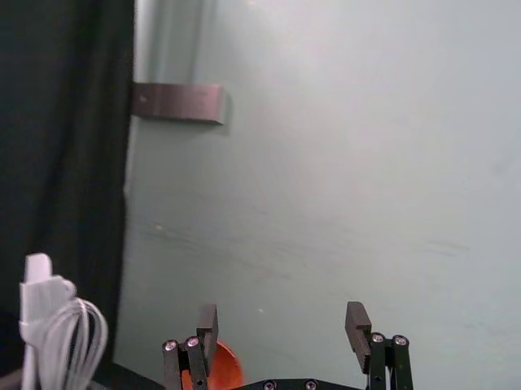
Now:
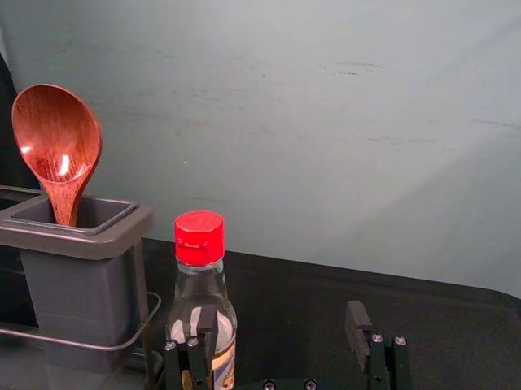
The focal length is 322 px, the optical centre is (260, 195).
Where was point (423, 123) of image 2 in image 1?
out of view
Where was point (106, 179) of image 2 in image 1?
[180, 310]
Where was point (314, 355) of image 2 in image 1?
out of view
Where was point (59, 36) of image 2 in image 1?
[172, 184]
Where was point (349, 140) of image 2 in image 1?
[435, 317]
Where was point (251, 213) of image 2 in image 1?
[320, 375]
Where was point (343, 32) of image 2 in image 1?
[430, 214]
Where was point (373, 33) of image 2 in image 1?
[461, 219]
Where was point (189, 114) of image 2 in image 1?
[271, 265]
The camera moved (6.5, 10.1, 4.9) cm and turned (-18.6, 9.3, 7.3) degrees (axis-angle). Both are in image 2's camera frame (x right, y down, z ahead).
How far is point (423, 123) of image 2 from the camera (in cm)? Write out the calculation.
Same point in image 1: out of view, so can't triangulate
Depth by eye ≈ 64.3 cm
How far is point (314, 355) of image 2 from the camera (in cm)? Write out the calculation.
Same point in image 1: out of view, so can't triangulate
Depth by eye ≈ 45.6 cm
